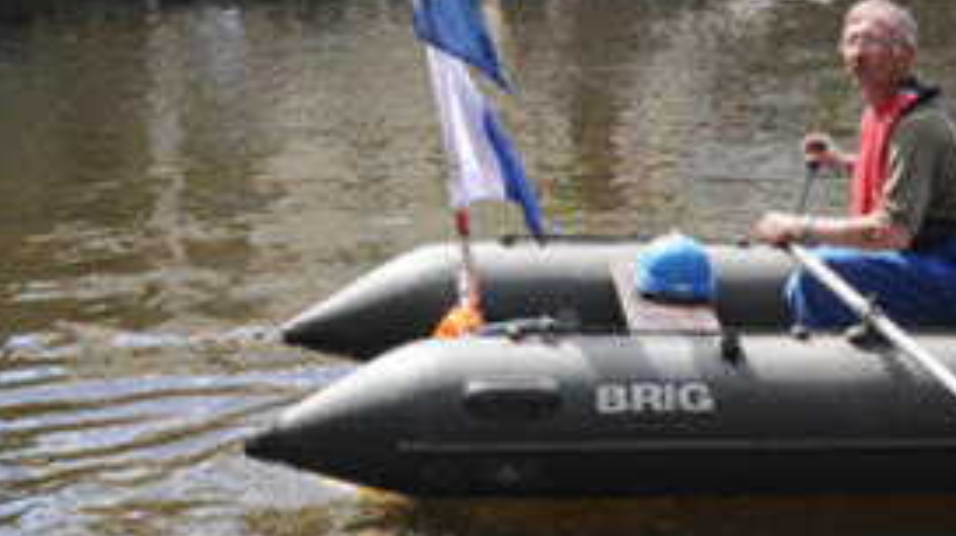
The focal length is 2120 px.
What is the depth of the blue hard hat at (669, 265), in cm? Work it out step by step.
Edge pixels: (634, 272), (714, 272)
True span ≈ 27.8 cm
Apparent span = 714 − 634 = 80 px
Distance = focal length × true span / apparent span = 2120 × 27.8 / 80 = 736.7 cm
